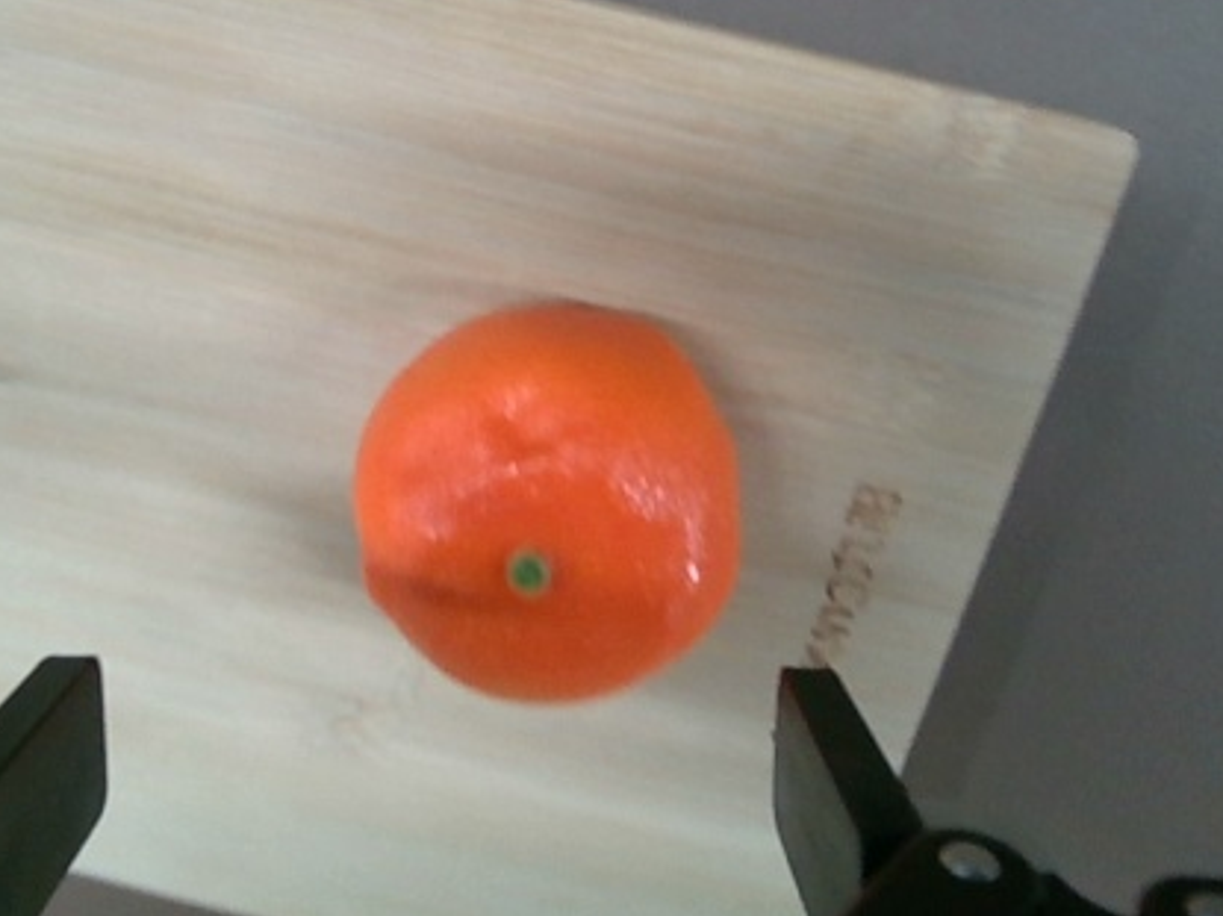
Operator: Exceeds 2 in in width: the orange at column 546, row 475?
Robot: yes
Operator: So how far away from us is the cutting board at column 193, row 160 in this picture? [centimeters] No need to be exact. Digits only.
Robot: 24
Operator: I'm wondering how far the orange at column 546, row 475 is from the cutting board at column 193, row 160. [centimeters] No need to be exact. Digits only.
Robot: 10
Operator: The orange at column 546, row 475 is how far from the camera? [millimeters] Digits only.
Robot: 195
